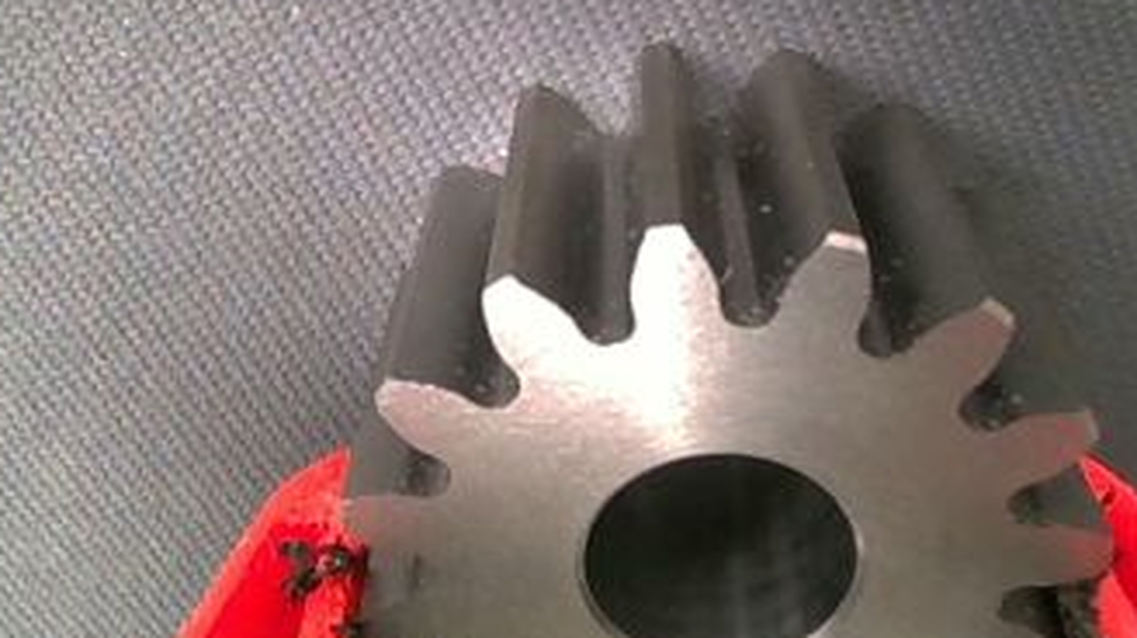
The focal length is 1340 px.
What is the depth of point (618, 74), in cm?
8.7
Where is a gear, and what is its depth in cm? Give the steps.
Pixel: (792, 518)
Endpoints: (373, 631), (986, 292)
Span in pixels = √((986 - 373)² + (631 - 292)²) = 700 px
Actual span ≈ 3.9 cm
Depth = focal length · actual span / span in pixels = 1340 · 3.9 / 700 = 7.5 cm
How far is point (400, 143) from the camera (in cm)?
9.0
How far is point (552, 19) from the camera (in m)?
0.086
